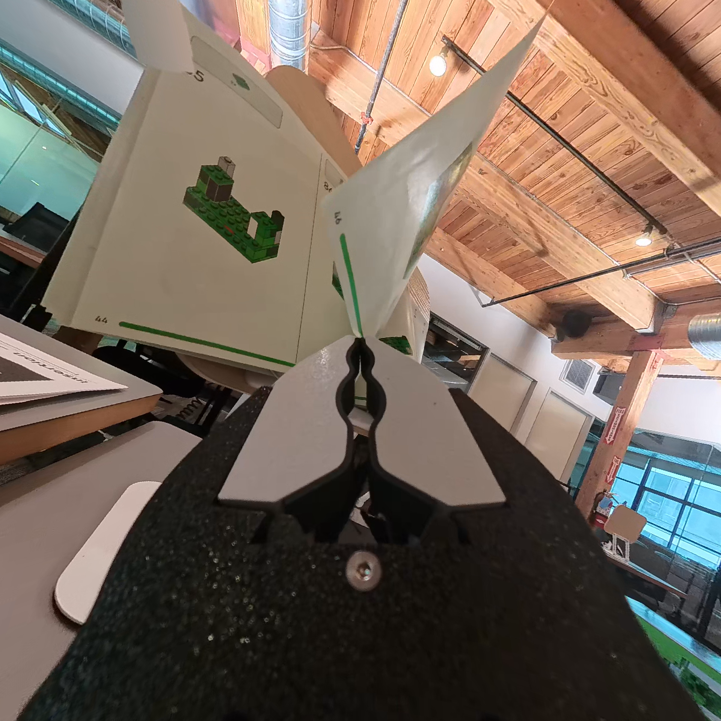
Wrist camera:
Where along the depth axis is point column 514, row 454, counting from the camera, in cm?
7.5 centimetres
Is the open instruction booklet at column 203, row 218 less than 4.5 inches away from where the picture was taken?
nope
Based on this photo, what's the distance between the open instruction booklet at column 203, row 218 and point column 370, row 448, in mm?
151 millimetres
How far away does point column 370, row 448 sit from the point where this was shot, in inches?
3.0 inches
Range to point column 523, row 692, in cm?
3.8 centimetres
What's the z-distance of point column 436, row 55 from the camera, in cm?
208.7 centimetres
